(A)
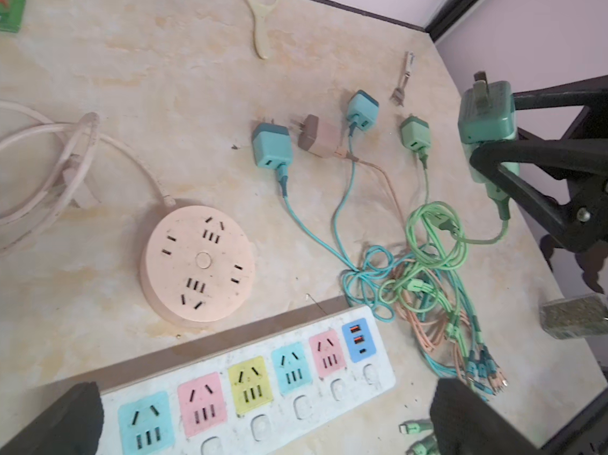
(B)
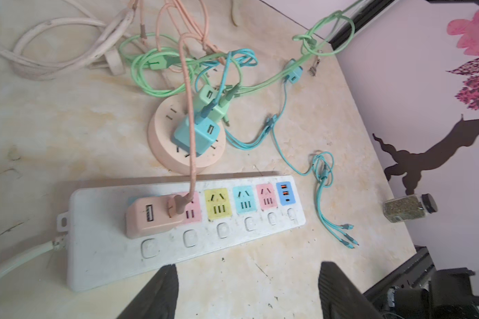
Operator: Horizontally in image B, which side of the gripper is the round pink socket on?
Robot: left
